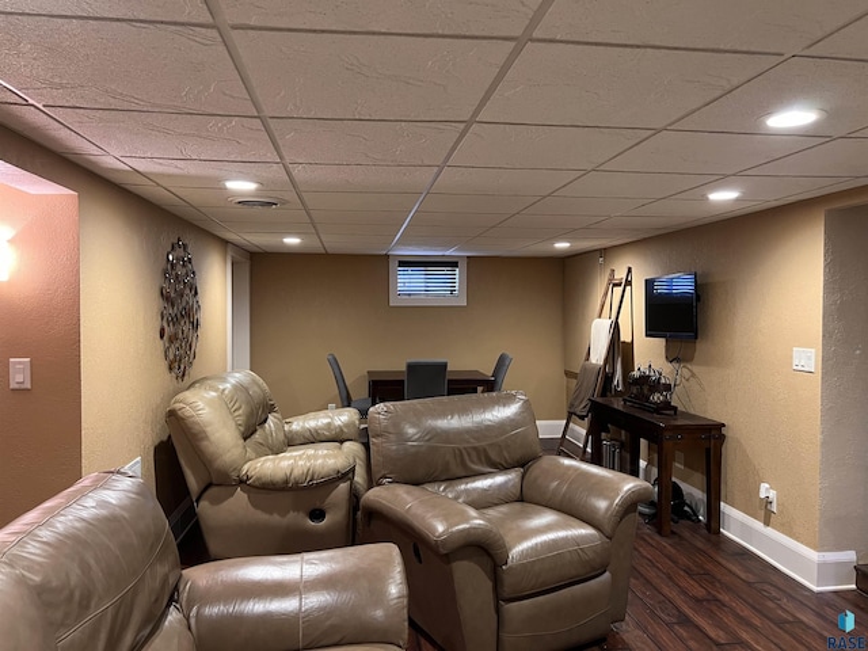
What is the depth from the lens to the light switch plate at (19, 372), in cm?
236.1
